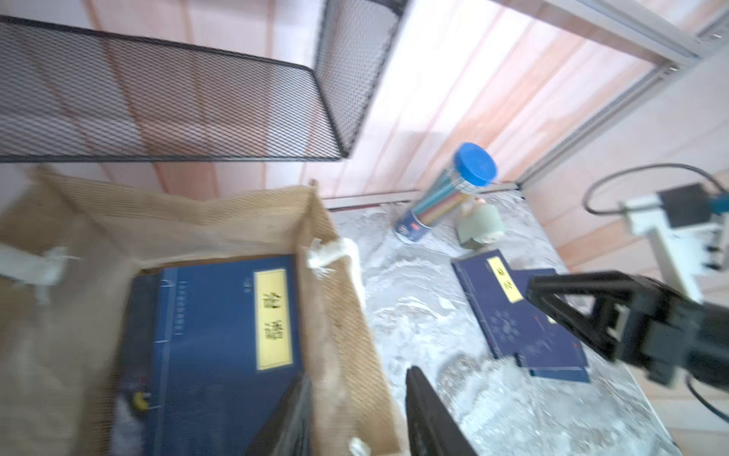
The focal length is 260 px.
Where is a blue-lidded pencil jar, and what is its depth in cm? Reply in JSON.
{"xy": [469, 173], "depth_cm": 35.1}
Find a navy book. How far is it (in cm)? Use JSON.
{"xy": [226, 361], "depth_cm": 24.5}
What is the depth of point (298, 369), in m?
0.252
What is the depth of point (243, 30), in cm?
24.5
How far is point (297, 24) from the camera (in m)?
0.254
